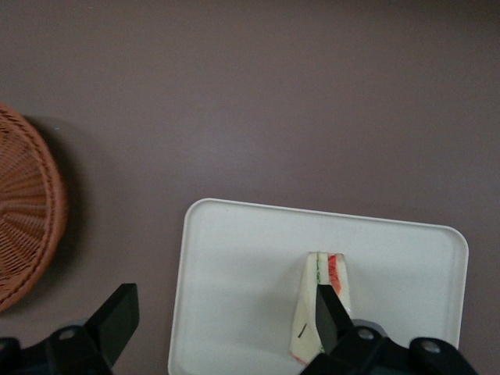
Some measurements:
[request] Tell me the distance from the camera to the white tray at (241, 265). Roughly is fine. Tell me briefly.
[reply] 16 inches or so.
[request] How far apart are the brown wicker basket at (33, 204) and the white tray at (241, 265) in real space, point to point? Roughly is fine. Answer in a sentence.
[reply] My estimate is 12 inches.
